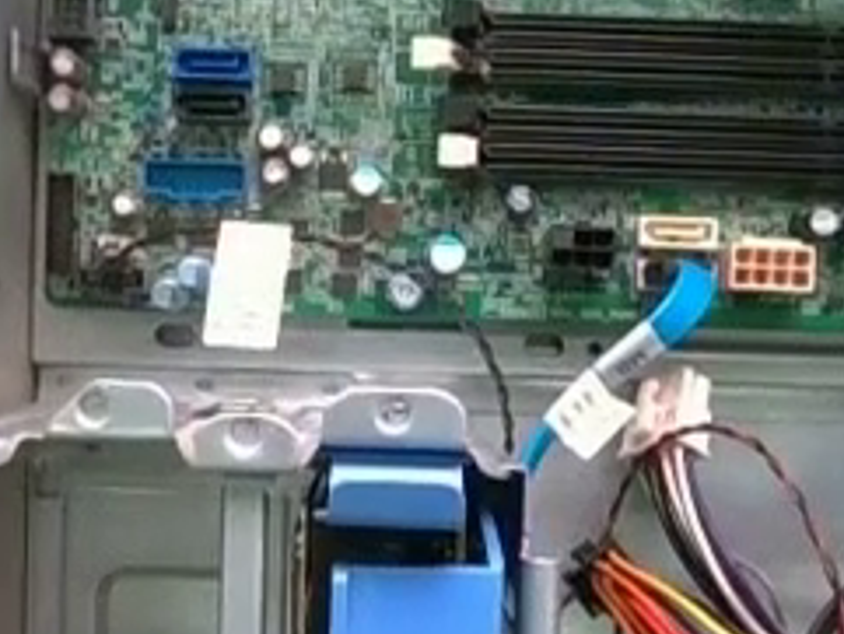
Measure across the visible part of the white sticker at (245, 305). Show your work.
Actual size ≈ 2.4 cm
Edges: (239, 349), (257, 225)
Size in the image = √((257 - 239)² + (349 - 225)²) = 125 px
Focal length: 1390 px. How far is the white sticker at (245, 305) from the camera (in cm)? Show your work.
Depth = focal length × actual size / size in the image = 1390 × 2.4 / 125 = 26.7 cm
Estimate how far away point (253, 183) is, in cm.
30.8
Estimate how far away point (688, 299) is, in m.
0.265
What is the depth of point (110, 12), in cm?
30.7
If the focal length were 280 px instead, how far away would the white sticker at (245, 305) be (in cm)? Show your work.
Depth = focal length × actual size / size in the image = 280 × 2.4 / 125 = 5.4 cm
